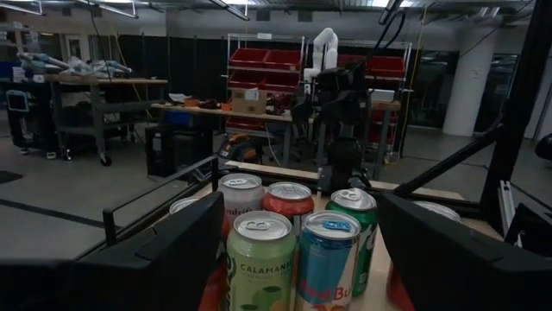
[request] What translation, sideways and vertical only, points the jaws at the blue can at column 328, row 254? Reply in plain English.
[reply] 1.2 inches right and 4.0 inches down, roughly.
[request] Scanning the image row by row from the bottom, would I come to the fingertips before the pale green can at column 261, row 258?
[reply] No.
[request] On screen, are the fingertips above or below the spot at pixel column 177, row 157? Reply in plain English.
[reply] The fingertips appear below the spot at pixel column 177, row 157 in the photo.
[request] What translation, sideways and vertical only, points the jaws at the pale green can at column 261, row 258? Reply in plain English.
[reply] 1.0 inches left and 4.3 inches down, roughly.
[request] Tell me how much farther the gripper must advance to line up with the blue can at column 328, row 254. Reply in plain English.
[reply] I'd say 3.8 inches.
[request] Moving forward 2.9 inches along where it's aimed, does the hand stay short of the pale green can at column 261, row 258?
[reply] yes
